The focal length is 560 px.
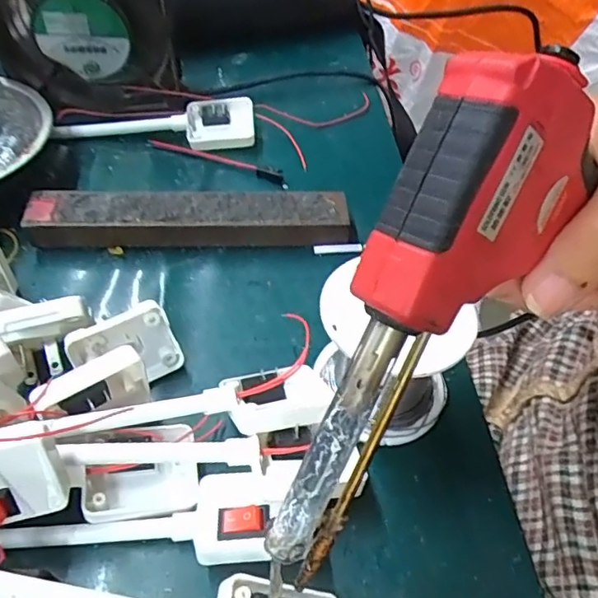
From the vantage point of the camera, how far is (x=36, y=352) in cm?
29.1

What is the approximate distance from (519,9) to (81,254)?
1.471ft

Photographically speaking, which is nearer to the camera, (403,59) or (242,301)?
(242,301)

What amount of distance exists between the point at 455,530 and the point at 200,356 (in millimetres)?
147

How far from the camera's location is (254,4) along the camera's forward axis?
1.557 ft

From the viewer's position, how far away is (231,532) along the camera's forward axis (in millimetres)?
221

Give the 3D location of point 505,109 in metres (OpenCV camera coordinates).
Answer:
(0.055, -0.051, 0.150)

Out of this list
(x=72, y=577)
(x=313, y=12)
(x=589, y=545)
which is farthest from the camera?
(x=313, y=12)

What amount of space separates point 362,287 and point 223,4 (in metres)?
0.389

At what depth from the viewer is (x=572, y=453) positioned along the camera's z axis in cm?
28.5

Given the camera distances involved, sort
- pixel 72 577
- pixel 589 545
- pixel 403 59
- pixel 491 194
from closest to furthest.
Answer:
pixel 491 194 → pixel 72 577 → pixel 589 545 → pixel 403 59

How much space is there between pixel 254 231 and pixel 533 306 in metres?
0.187

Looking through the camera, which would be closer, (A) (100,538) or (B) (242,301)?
(A) (100,538)

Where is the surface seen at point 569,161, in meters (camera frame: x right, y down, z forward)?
(0.086, -0.044, 0.178)

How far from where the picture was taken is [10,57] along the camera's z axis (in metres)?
0.394

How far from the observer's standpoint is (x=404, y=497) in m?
0.256

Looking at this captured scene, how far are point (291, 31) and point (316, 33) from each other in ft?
0.089

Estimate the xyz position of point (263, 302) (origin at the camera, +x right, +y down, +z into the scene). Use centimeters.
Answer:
(-2.0, 0.2, 32.1)

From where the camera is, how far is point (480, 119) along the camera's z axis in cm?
15.2

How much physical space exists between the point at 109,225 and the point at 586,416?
0.278 meters

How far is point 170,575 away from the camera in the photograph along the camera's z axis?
0.758 ft

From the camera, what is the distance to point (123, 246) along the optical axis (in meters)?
0.338
